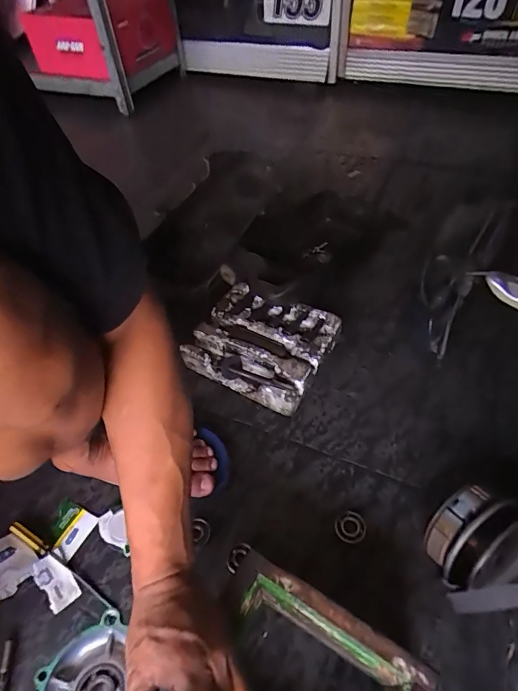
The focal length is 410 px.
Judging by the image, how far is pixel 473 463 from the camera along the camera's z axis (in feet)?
1.842

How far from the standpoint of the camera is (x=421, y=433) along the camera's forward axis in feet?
1.977

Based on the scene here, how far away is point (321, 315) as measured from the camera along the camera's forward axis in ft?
2.312

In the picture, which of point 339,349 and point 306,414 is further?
point 339,349

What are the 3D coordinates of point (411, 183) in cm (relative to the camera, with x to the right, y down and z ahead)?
(39.1, -41.5, 104.8)

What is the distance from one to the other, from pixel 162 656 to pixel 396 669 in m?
0.202

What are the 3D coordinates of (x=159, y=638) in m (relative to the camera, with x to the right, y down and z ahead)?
(-0.076, 0.224, 0.313)

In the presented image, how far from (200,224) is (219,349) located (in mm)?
294

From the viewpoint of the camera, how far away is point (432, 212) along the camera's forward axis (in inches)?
36.86

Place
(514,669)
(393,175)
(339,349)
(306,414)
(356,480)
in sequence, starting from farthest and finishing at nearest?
(393,175) > (339,349) > (306,414) > (356,480) > (514,669)

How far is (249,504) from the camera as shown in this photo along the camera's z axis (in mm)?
550

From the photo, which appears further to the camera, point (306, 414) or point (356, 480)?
point (306, 414)

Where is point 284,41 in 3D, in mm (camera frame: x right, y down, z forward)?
(90, -1070, 1439)

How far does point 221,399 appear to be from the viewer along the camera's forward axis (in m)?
0.667

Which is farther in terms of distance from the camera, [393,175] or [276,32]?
[276,32]

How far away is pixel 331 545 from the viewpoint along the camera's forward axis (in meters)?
0.511

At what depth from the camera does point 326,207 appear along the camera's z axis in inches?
36.09

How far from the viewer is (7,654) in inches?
18.00

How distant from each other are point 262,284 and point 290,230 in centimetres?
31.5

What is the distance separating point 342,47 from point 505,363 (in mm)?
1325

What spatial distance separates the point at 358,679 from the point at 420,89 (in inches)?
63.30

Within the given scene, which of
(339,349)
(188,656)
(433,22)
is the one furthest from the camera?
(433,22)

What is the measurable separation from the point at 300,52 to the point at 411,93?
1.347 ft
